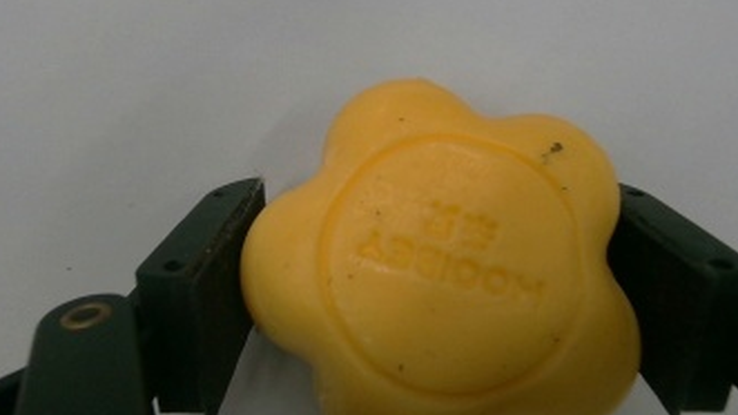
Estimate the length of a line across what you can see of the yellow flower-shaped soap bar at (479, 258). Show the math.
Physical size ≈ 5.1 cm
Opposite edges: (247, 293), (607, 240)
Size in pixels = sqrt((607 - 247)^2 + (293 - 240)^2) = 364 px
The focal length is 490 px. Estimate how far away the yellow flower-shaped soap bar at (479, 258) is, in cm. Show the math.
Distance = focal length * physical size / size in pixels = 490 * 5.1 / 364 = 6.9 cm
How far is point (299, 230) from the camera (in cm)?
7.6
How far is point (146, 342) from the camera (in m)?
0.06
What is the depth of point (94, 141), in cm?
11.3
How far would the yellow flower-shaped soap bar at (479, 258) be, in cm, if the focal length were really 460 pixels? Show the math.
Distance = focal length * physical size / size in pixels = 460 * 5.1 / 364 = 6.4 cm
